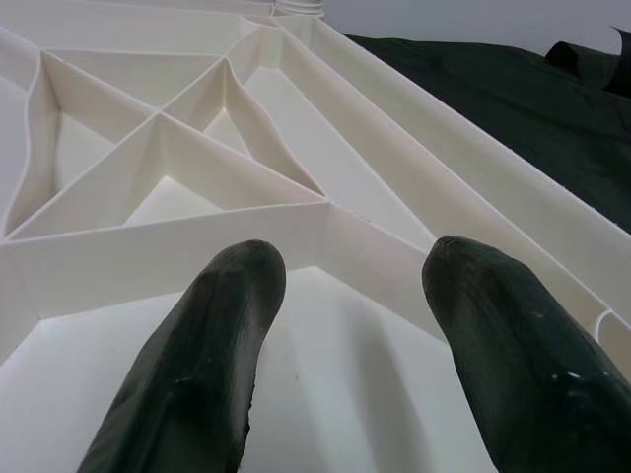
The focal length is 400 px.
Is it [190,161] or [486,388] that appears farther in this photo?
[190,161]

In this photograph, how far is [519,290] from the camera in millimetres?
69

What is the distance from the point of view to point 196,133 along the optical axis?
0.167 meters

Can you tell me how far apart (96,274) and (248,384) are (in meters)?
0.078

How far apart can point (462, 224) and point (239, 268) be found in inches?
4.92

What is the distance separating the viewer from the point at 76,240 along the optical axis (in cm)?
12.8

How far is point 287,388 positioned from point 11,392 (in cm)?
7.6

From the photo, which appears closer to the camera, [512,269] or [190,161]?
[512,269]

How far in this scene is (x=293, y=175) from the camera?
0.618 feet

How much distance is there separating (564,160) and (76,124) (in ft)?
1.246

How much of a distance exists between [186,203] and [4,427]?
0.320ft

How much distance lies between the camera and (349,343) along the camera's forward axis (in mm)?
142

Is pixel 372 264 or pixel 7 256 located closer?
pixel 7 256

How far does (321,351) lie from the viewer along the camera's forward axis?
5.42 inches

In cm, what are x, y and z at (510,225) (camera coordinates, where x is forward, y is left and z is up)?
(16.7, -7.9, 0.4)

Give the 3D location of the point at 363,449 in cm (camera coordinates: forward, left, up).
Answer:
(11.4, -1.2, -6.2)

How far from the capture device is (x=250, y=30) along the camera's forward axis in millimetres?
280

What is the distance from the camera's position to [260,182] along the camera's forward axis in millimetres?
162

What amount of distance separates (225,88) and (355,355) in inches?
6.70

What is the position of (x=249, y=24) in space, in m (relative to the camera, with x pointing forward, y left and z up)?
(0.280, 0.049, 0.147)

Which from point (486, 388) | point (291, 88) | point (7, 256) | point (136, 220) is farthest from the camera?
point (291, 88)

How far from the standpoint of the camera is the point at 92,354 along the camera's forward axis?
0.120 metres

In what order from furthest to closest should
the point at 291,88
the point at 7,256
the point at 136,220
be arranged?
the point at 291,88
the point at 136,220
the point at 7,256
